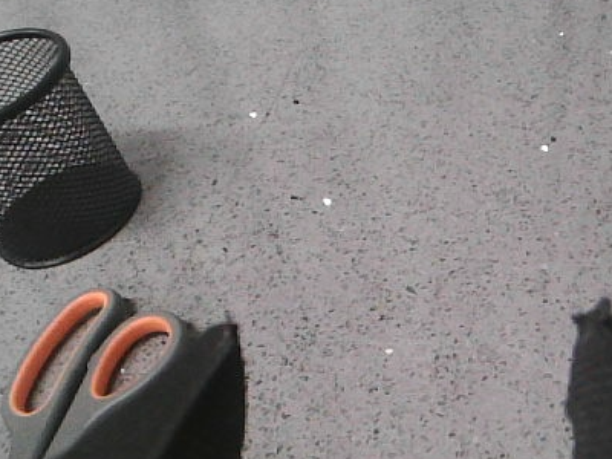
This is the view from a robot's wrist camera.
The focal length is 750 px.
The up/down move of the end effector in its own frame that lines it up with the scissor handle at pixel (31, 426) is 0.14 meters down.
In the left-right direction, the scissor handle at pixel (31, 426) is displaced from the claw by 0.16 meters left.
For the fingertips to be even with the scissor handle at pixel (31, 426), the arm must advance 0.16 meters.
